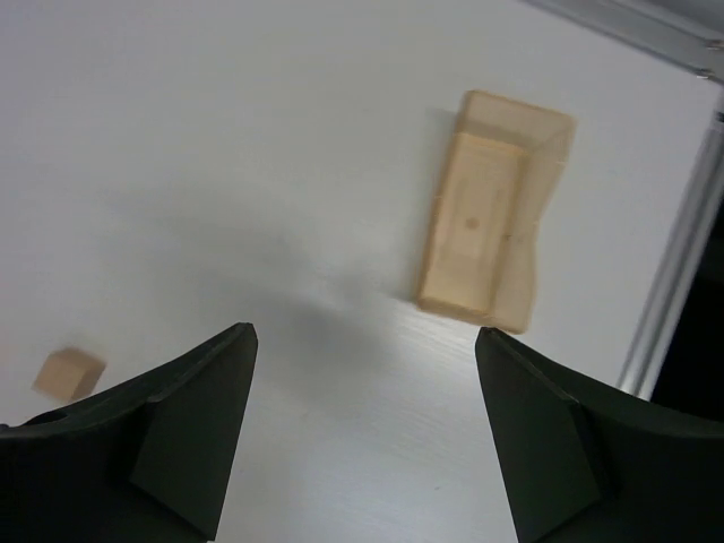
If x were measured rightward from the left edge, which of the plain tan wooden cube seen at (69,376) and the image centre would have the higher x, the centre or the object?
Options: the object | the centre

the centre

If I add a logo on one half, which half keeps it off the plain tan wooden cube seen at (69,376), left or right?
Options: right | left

right

